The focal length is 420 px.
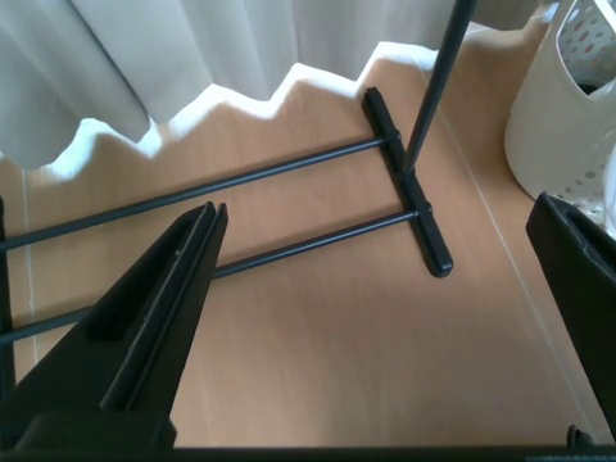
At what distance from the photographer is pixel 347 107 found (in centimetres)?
88.9

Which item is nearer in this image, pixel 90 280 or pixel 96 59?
pixel 96 59

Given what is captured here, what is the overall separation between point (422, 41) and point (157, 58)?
533 mm

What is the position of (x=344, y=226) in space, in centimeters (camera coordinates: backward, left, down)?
(-79.2, -7.2, -0.9)

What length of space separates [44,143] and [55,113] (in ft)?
0.205

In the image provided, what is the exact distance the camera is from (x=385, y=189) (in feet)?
2.671

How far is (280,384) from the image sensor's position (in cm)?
69.4

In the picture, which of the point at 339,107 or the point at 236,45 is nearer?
the point at 236,45

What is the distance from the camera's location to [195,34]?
0.747m

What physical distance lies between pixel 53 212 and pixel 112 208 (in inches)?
4.28

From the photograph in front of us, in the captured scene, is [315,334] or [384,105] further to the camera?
[384,105]

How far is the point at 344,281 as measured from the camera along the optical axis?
752 mm

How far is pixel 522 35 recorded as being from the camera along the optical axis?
0.928 m

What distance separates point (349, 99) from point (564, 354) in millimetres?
643

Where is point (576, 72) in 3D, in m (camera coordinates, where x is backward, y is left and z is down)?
(-0.810, -0.551, -0.326)

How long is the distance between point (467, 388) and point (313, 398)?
0.837 ft

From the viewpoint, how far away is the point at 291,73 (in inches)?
36.20

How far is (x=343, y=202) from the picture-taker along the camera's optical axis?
0.809 m

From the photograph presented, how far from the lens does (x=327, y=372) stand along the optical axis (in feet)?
2.287

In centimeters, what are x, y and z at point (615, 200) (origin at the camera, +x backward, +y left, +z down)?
(-46.4, -36.5, -3.6)

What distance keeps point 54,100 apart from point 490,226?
0.829 metres
